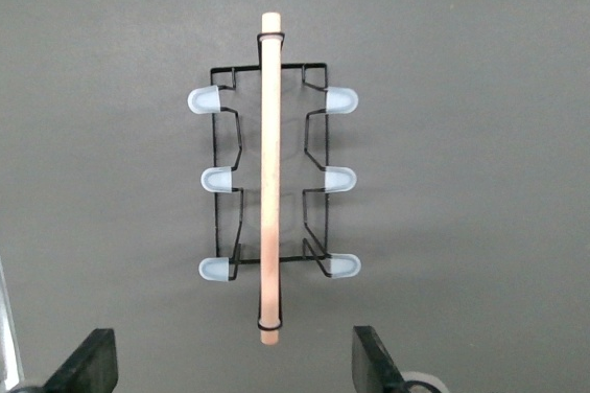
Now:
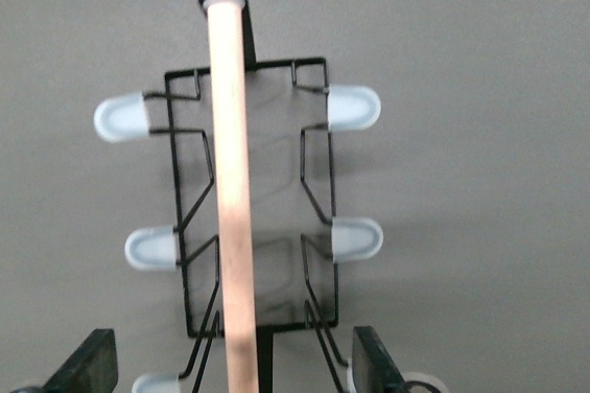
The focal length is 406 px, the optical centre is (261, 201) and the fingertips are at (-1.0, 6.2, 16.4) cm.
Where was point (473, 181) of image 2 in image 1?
[429, 159]
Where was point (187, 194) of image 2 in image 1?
[221, 158]
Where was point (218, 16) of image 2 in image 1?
[268, 49]
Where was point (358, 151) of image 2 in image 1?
[347, 132]
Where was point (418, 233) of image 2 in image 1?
[388, 194]
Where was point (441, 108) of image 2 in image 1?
[408, 104]
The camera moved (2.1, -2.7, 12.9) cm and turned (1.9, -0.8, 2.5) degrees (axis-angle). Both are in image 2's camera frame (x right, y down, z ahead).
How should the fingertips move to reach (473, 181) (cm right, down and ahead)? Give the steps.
In image 1: (429, 159)
Lens distortion: small
With the camera's turn undone = (429, 159) rotated by (-1.9, 0.8, -2.5) degrees = (433, 165)
Shift in x = 433 - 473 = -40 px
Pixels from centre = 433 - 261 = 172 px
Depth = (focal length * move right - pixels from centre * move ahead) / shift = (406 * 2.1 - 172 * 12.9) / (-40) = (852.6 - 2218.8) / (-40) = -1366.2 / (-40) = 34.2 cm
Right of the camera = (x - centre x) * depth / focal length = (473 - 261) * 34.2 / 406 = 17.9 cm
Down from the camera = (y - centre y) * depth / focal length = (181 - 201) * 34.2 / 406 = -1.7 cm
Offset = (right, down, depth) - fingertips = (17.9, -1.7, 34.2) - (-1.0, 6.2, 16.4) = (18.9, -7.9, 17.8) cm
Is that point where the fingertips would close? no
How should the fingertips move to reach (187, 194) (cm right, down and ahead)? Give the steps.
In image 1: (221, 158)
Lens distortion: small
With the camera's turn undone = (221, 158) rotated by (-1.9, 0.8, -2.5) degrees = (225, 173)
Shift in x = 225 - 187 = 38 px
Pixels from centre = 225 - 261 = -36 px
Depth = (focal length * move right - pixels from centre * move ahead) / shift = (406 * 2.1 - (-36) * 12.9) / 38 = (852.6 - (-464.4)) / 38 = 1317 / 38 = 34.7 cm
Right of the camera = (x - centre x) * depth / focal length = (187 - 261) * 34.7 / 406 = -6.3 cm
Down from the camera = (y - centre y) * depth / focal length = (194 - 201) * 34.7 / 406 = -0.6 cm
Offset = (right, down, depth) - fingertips = (-6.3, -0.6, 34.7) - (-1.0, 6.2, 16.4) = (-5.3, -6.8, 18.3) cm
Is that point where the fingertips would close? no
